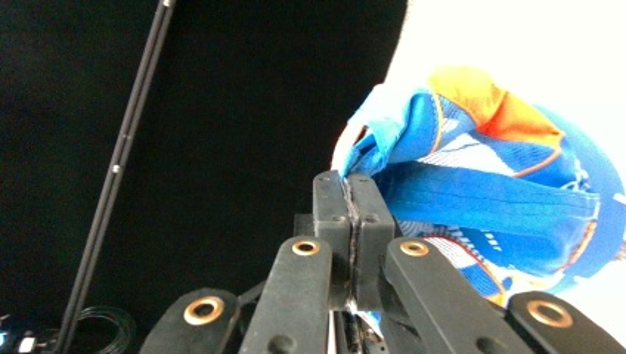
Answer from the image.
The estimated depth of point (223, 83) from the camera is 42.4 inches.
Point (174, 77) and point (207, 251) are 25.4 inches apart.
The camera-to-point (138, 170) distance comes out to 41.8 inches.
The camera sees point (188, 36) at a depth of 39.4 inches.
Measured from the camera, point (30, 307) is 41.8 inches away.
